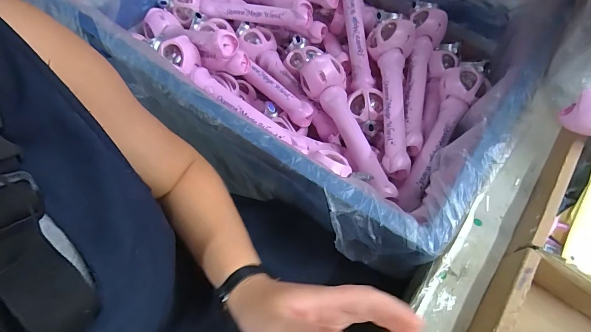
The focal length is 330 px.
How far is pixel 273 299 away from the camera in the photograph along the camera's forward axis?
0.820 ft

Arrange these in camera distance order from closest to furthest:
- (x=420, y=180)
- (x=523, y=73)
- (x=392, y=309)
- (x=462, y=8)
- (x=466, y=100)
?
(x=392, y=309) → (x=523, y=73) → (x=420, y=180) → (x=466, y=100) → (x=462, y=8)

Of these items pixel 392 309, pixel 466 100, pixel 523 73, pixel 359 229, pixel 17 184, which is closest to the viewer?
pixel 17 184

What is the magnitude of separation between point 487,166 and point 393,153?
0.608 feet

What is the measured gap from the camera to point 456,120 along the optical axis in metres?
0.604

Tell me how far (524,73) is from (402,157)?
209 millimetres

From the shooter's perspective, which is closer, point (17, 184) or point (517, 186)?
point (17, 184)

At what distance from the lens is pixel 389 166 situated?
1.896ft

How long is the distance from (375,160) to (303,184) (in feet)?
0.571

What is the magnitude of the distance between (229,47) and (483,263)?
0.504 metres

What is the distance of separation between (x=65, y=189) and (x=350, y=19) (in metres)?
0.650

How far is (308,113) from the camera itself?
0.646 m

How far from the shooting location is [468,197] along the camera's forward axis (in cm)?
38.5

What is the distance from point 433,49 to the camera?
710mm

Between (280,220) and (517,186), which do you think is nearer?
(517,186)

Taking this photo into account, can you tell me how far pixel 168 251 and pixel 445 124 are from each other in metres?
0.534

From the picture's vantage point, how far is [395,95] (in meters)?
0.616

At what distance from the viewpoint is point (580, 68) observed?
416 mm

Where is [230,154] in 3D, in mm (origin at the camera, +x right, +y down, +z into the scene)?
(-104, -18, 531)

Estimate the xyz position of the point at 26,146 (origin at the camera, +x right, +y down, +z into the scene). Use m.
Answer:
(-0.140, -0.010, 0.173)

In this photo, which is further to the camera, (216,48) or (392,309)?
(216,48)

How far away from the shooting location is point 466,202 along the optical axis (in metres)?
0.383

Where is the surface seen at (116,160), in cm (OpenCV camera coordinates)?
(-12.4, -0.4, 22.8)
